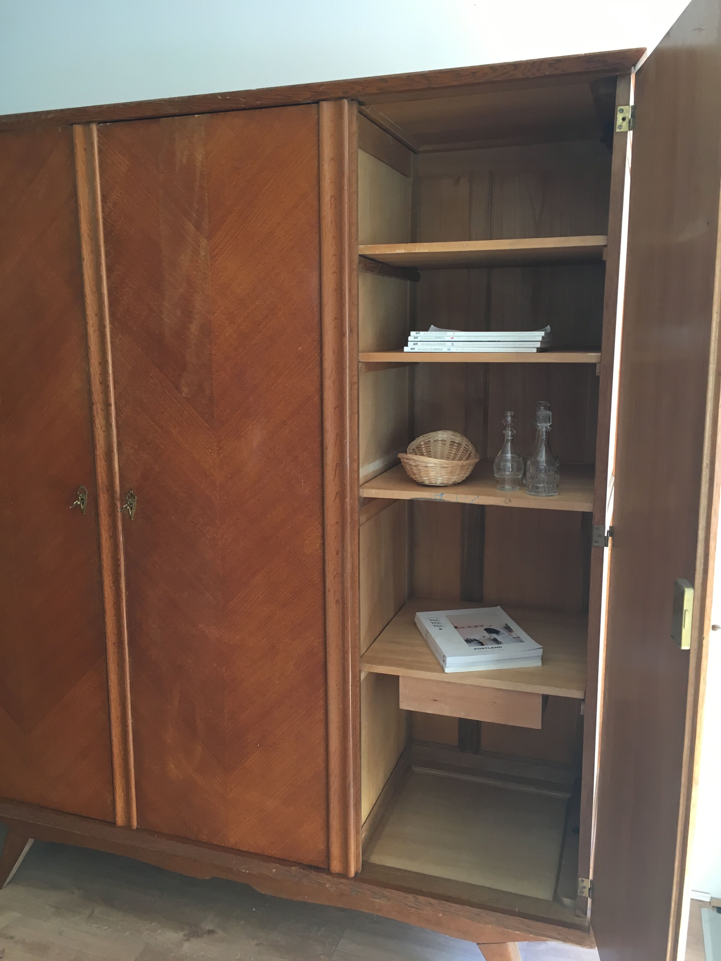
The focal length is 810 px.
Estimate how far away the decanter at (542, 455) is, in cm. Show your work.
Edge pixels: (542, 402), (542, 496)
Physical size ≈ 20.6 cm
Size in the image = 496 − 402 = 94 px
Depth = focal length × physical size / size in the image = 810 × 20.6 / 94 = 177.5 cm
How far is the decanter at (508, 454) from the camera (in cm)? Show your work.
Edge pixels: (508, 411), (508, 491)
Physical size ≈ 17.9 cm
Size in the image = 491 − 411 = 80 px
Depth = focal length × physical size / size in the image = 810 × 17.9 / 80 = 181.2 cm
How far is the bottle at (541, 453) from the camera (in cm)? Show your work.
Edge pixels: (547, 401), (540, 495)
Physical size ≈ 21.7 cm
Size in the image = √((547 − 540)² + (495 − 401)²) = 94 px
Depth = focal length × physical size / size in the image = 810 × 21.7 / 94 = 187.0 cm
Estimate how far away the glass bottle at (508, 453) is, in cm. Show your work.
Edge pixels: (508, 410), (508, 491)
Physical size ≈ 18.0 cm
Size in the image = 491 − 410 = 81 px
Depth = focal length × physical size / size in the image = 810 × 18.0 / 81 = 180.0 cm
